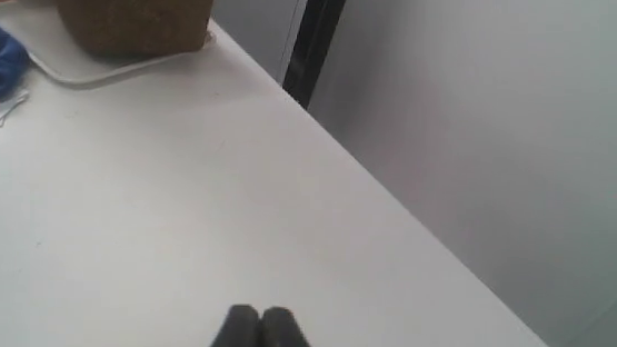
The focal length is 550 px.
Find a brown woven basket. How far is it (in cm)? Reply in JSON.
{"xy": [121, 7], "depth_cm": 66.4}
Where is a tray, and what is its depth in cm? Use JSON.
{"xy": [32, 20], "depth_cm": 73.2}
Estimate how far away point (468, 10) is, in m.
0.915
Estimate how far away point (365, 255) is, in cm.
56.2
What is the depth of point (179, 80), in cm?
71.3
